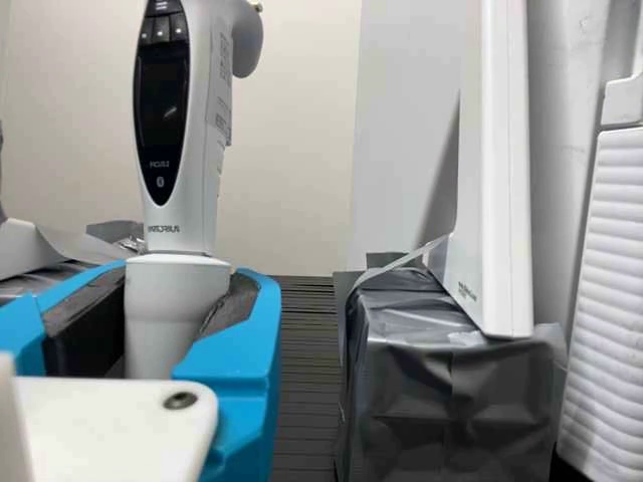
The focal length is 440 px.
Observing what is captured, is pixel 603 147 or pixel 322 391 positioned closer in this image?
pixel 603 147

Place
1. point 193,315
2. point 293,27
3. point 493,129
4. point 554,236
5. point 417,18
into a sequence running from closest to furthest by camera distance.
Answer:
point 193,315
point 493,129
point 554,236
point 417,18
point 293,27

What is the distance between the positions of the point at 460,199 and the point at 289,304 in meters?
0.40

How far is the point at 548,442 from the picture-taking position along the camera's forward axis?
0.652 feet

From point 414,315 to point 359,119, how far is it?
1.143ft

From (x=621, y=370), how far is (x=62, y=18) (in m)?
1.13

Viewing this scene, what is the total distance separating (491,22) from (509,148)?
0.190 feet

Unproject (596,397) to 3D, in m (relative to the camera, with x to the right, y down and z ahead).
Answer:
(0.126, 0.071, 0.204)

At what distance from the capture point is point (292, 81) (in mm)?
927

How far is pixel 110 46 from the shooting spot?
0.93m

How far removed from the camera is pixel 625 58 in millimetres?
188

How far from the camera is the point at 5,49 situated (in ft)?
3.12

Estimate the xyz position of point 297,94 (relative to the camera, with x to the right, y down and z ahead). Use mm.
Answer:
(-49, -312, 931)

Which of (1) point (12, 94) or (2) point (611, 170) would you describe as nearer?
(2) point (611, 170)

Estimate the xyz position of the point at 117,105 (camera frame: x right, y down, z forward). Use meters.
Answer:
(-0.438, -0.292, 0.951)

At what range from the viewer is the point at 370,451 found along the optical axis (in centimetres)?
20.1

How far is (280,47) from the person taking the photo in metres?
0.92

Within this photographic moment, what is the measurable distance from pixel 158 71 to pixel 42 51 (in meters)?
1.07

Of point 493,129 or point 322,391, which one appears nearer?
point 493,129

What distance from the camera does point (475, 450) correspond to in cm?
20.0

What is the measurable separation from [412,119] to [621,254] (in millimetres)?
215

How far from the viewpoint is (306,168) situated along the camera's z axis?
956 millimetres

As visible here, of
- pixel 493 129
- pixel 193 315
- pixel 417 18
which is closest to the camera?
pixel 193 315
